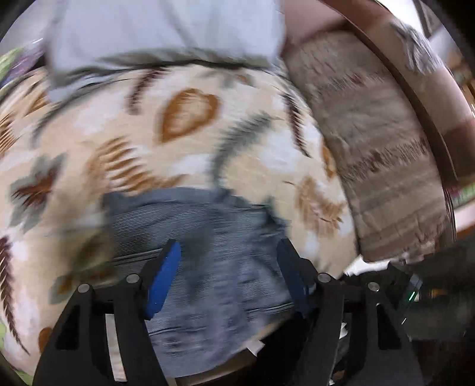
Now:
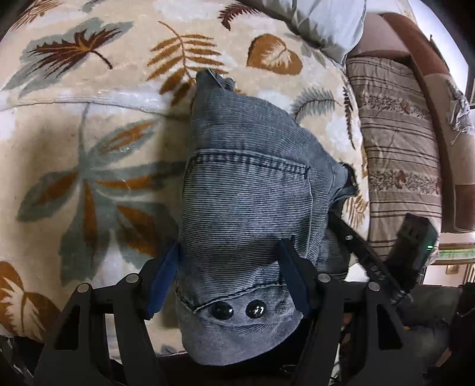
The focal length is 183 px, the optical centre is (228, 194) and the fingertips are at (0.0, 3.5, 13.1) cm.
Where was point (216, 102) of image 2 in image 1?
[113, 225]
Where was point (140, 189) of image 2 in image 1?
[104, 277]
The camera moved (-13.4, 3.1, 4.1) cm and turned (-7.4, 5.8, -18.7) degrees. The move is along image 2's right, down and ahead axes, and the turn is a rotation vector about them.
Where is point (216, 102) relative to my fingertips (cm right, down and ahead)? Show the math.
Same point in image 1: (113, 225)
Lens distortion: too large to triangulate
Depth by eye ≈ 11.2 cm
Right of the camera ≈ -0.8 cm
Down from the camera ≈ -6.2 cm
From the fingertips = (right, down, depth) − fingertips = (-0.8, -6.2, 11.2) − (0.0, 3.5, 13.1) = (-0.8, -9.7, -1.9) cm
Between the fingers? no
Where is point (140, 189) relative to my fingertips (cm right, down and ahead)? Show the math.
Same point in image 1: (104, 277)
Lens distortion: too large to triangulate
Depth by eye ≈ 13.5 cm
Right of the camera ≈ -7.1 cm
Down from the camera ≈ -0.4 cm
From the fingertips = (right, down, depth) − fingertips = (-7.1, -0.4, 13.5) − (0.0, 3.5, 13.1) = (-7.1, -3.9, 0.4) cm
Between the fingers? no
